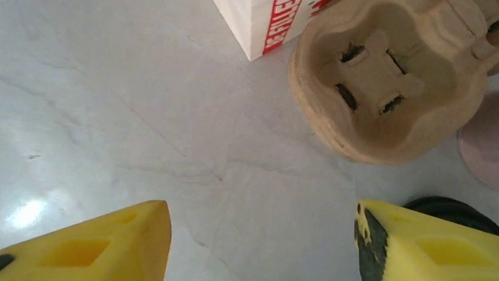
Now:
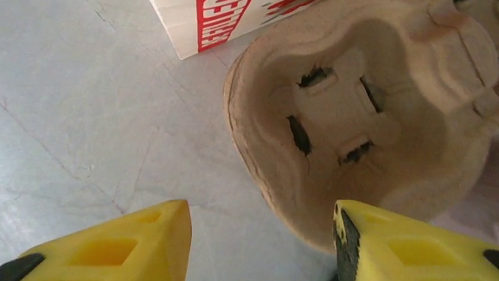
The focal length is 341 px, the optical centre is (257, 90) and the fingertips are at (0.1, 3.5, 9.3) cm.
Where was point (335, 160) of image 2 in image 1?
[377, 111]
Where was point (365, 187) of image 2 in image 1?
[400, 121]
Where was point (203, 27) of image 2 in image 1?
[272, 22]
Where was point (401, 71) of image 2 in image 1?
[414, 37]
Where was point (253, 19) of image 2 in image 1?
[302, 19]
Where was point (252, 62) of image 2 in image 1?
[307, 39]
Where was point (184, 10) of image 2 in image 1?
[265, 8]
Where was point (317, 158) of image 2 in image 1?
[363, 112]
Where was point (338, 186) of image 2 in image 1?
[381, 128]
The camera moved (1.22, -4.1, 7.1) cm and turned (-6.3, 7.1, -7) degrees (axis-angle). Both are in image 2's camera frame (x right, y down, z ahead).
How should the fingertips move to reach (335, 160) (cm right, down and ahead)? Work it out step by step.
Match in image 1: (377, 111)
Lens distortion: small
Without the rotation = (377, 111) rotated by (6.3, -7.1, 7) degrees = (330, 85)
Disparity in y = 85 - 160 = -75 px
Pixels from centre = 85 - 90 = -5 px
Depth = (focal length × move down - pixels from centre × move ahead) / disparity = (341 × (-4.1) - (-5) × 7.1) / (-75) = (-1398.1 - (-35.5)) / (-75) = -1362.6 / (-75) = 18.2 cm
Right of the camera = (x - centre x) × depth / focal length = (335 - 257) × 18.2 / 341 = 4.2 cm
Down from the camera = (y - centre y) × depth / focal length = (160 - 90) × 18.2 / 341 = 3.7 cm
Offset = (right, down, depth) - fingertips = (4.2, 3.7, 18.2) - (0.1, 3.5, 9.3) = (4.1, 0.2, 8.9) cm
Between the fingers? no
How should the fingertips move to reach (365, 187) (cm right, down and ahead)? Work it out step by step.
Match in image 1: (400, 121)
Lens distortion: small
Without the rotation = (400, 121) rotated by (6.3, -7.1, 7) degrees = (350, 97)
Disparity in y = 97 - 187 = -90 px
Pixels from centre = 97 - 90 = 7 px
Depth = (focal length × move down - pixels from centre × move ahead) / disparity = (341 × (-4.1) - 7 × 7.1) / (-90) = (-1398.1 - 49.7) / (-90) = -1447.8 / (-90) = 16.1 cm
Right of the camera = (x - centre x) × depth / focal length = (365 - 257) × 16.1 / 341 = 5.1 cm
Down from the camera = (y - centre y) × depth / focal length = (187 - 90) × 16.1 / 341 = 4.6 cm
Offset = (right, down, depth) - fingertips = (5.1, 4.6, 16.1) - (0.1, 3.5, 9.3) = (5.0, 1.1, 6.8) cm
Between the fingers? no
